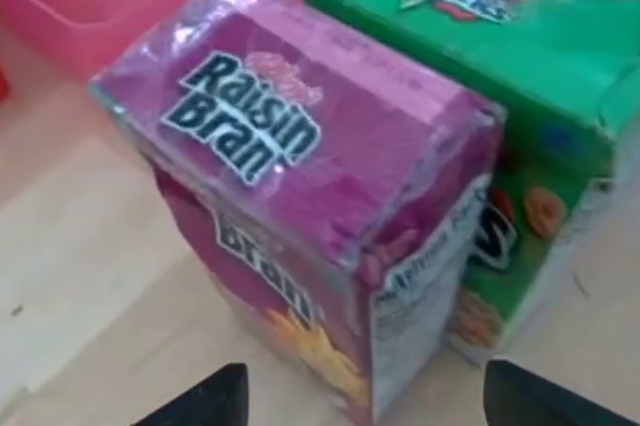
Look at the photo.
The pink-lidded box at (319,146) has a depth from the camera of 9.0 cm.
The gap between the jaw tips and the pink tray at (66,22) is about 18.9 cm.
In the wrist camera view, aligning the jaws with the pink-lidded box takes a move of 0.9 cm to the left and 4.7 cm up.
